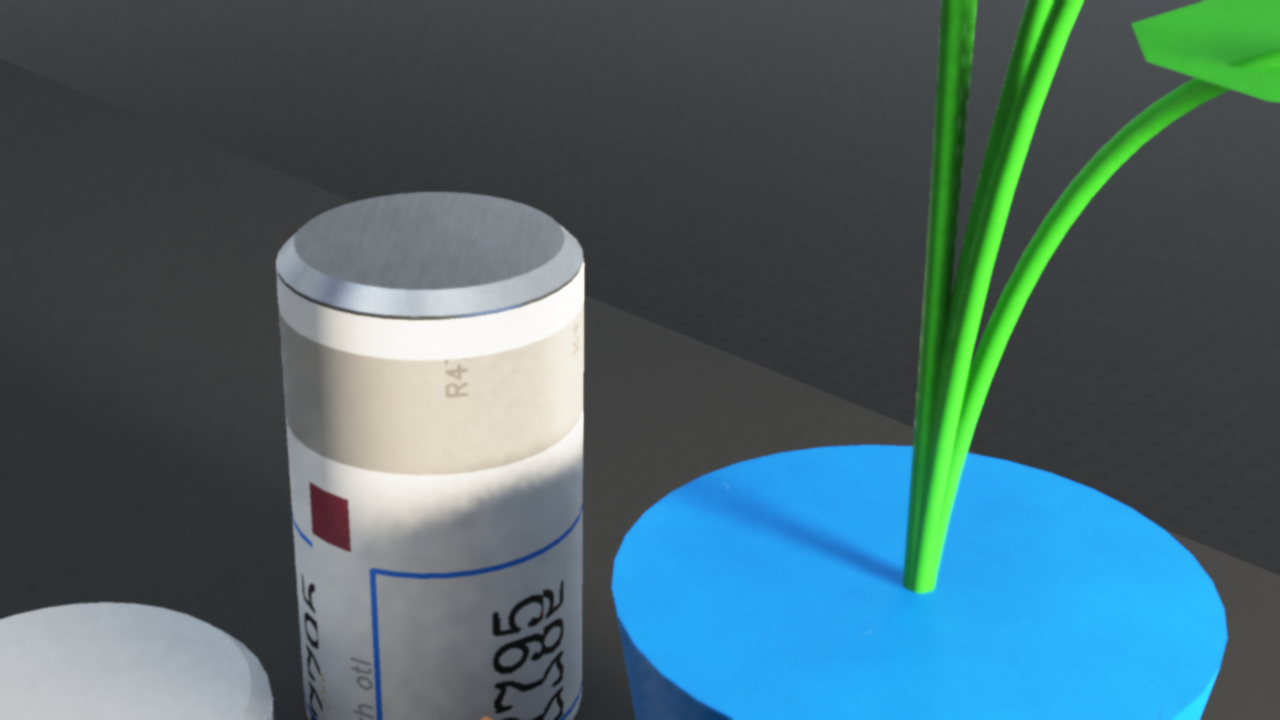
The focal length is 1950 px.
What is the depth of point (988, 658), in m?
0.32
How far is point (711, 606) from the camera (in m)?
0.34
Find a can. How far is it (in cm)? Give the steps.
Location: (436, 458)
Opposite edges: (288, 456), (582, 456)
Size in the image = 582 - 288 = 294 px
Actual size: about 6.4 cm
Distance = focal length * actual size / size in the image = 1950 * 6.4 / 294 = 42.4 cm
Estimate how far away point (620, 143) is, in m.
3.53
